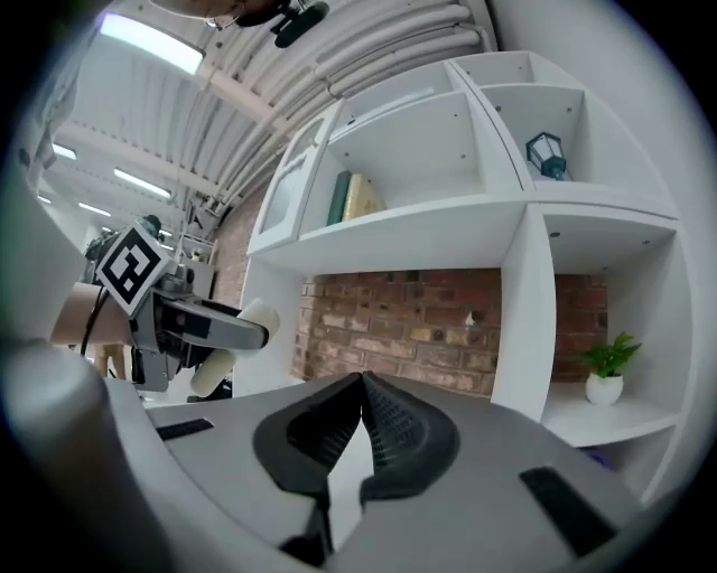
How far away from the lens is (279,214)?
489 mm

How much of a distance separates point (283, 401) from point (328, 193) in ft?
1.711

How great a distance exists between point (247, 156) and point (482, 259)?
9.349 feet

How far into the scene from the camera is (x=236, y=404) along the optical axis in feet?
0.177

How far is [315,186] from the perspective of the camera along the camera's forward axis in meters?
0.418

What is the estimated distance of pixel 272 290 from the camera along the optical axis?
62.7 centimetres

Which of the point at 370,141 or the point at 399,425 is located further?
the point at 370,141

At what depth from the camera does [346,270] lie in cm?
58.4

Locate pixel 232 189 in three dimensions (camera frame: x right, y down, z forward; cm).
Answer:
(-216.6, -164.2, 222.1)

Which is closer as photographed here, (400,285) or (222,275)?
(400,285)

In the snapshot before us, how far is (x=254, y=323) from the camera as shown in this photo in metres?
0.155

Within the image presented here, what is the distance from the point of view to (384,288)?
0.605m

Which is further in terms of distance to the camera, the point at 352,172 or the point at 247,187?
the point at 247,187

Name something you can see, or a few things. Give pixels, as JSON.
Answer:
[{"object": "fan", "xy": [212, 373]}]

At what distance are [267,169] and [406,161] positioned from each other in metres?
2.277

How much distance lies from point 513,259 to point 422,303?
0.310 m

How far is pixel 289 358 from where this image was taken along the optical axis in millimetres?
680

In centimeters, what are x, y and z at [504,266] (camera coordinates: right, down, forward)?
(31.2, -4.3, 30.0)
